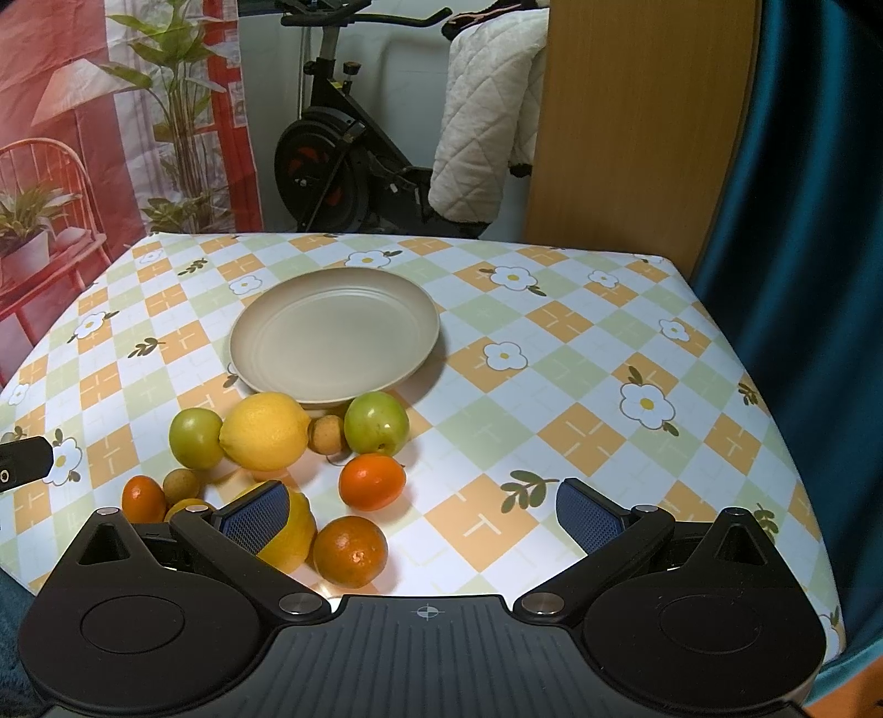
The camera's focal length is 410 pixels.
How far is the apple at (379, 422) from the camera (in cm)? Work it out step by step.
Physical span: about 4.6 cm
Edges: (344, 420), (408, 425)
Span in the image = sqrt((408 - 344)^2 + (425 - 420)^2) = 64 px
Distance = focal length * physical span / span in the image = 410 * 4.6 / 64 = 29.5 cm
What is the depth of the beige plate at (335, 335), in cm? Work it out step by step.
Physical span: about 19.6 cm
Edges: (235, 367), (432, 302)
Span in the image = sqrt((432 - 235)^2 + (367 - 302)^2) = 207 px
Distance = focal length * physical span / span in the image = 410 * 19.6 / 207 = 38.8 cm
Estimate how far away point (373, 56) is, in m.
1.14
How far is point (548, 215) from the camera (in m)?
0.65
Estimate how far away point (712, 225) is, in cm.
48.7
